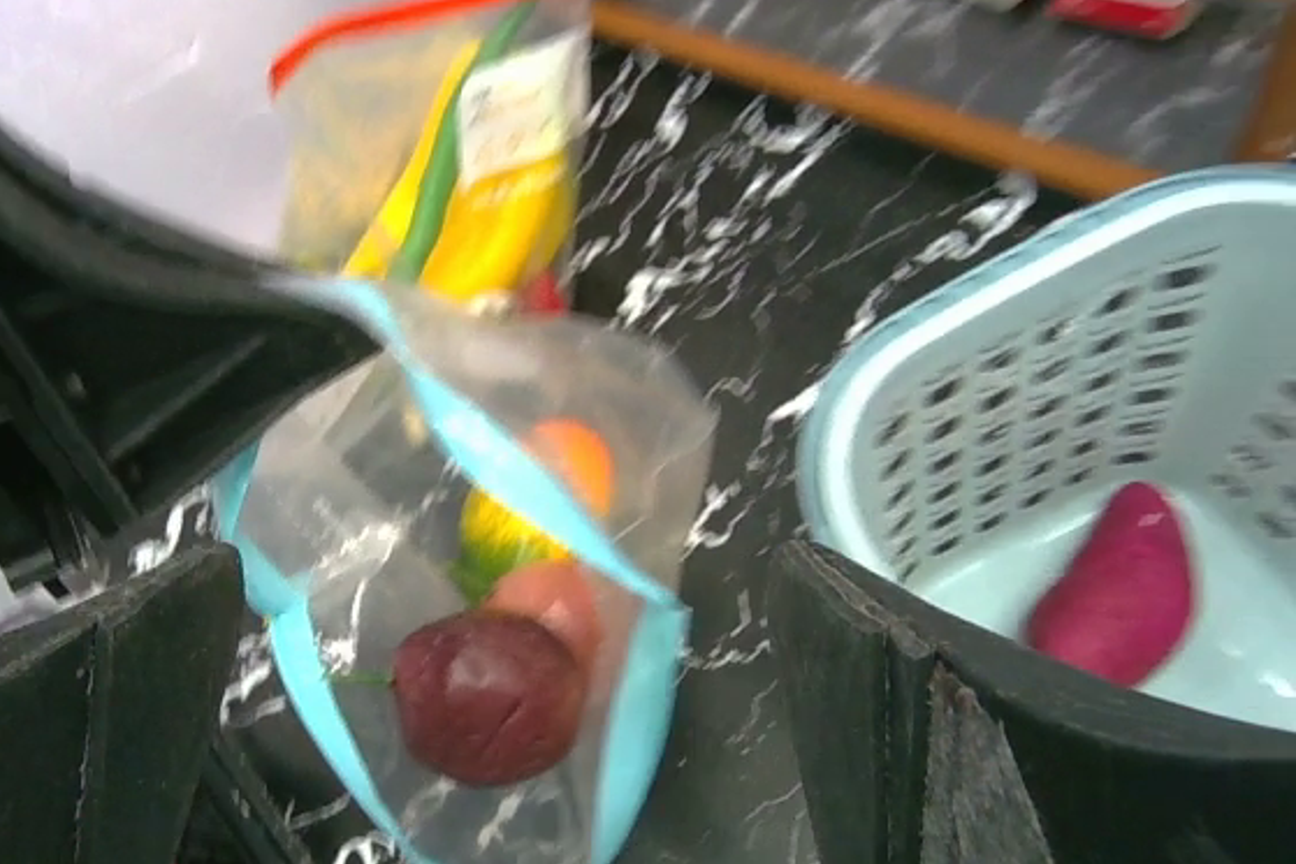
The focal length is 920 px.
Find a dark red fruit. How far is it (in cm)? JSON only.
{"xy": [490, 689], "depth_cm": 26.9}
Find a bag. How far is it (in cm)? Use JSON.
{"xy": [532, 457], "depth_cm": 21.3}
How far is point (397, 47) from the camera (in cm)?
43.3
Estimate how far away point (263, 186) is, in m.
0.671
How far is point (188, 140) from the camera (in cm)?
61.6
